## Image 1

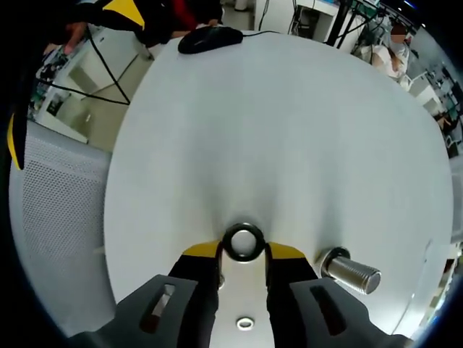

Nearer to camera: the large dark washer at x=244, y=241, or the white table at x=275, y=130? The large dark washer.
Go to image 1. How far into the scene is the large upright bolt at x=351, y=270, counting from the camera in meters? 0.072 m.
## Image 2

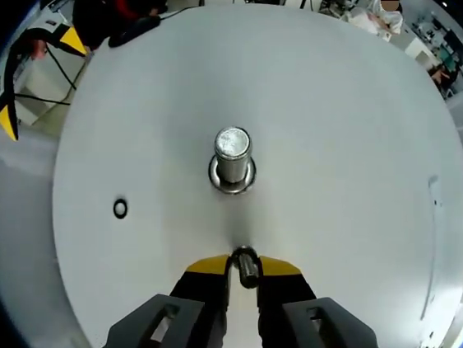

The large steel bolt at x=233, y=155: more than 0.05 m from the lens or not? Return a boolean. True
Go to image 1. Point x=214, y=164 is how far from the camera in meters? 0.142 m.
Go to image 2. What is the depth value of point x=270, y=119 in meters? 0.164 m.
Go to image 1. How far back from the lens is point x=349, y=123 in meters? 0.149 m.
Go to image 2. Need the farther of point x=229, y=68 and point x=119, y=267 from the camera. Point x=229, y=68.
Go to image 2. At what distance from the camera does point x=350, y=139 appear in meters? 0.159 m.
